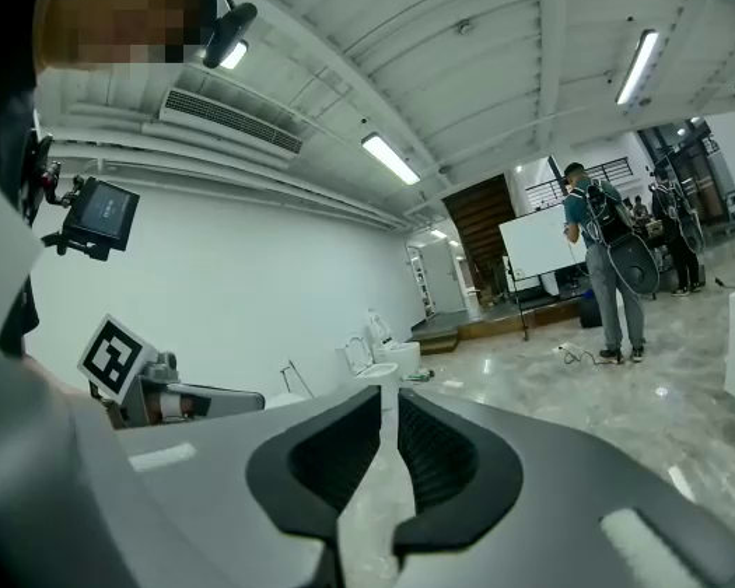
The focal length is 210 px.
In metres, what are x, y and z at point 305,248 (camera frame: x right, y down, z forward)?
(-0.780, -0.567, 2.598)

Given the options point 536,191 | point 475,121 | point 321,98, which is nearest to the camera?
point 321,98

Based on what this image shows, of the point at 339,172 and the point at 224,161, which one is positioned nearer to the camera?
the point at 224,161

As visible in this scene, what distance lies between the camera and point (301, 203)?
260.6cm

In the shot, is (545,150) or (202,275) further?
(545,150)

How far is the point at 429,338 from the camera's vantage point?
3.622m

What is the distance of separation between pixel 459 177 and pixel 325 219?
7.837ft

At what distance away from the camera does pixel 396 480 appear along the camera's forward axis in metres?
1.014

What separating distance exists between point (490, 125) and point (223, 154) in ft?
9.747

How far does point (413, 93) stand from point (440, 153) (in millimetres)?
1171

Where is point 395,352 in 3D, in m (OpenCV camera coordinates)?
(0.341, 0.728, 2.573)

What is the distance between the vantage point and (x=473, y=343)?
3.057 meters

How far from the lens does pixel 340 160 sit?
2288 millimetres

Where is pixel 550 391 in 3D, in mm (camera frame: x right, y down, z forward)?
(1388, 780, 1206)

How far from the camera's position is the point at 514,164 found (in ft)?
8.371

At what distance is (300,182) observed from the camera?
2.075m

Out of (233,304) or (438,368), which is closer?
(233,304)

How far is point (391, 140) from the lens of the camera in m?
2.085

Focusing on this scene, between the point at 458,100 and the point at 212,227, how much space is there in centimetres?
274.7

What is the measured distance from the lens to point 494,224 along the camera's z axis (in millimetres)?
3935

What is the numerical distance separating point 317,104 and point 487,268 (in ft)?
15.814

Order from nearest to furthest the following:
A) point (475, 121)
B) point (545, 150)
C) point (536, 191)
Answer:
point (475, 121)
point (545, 150)
point (536, 191)

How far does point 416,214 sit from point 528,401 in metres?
3.639
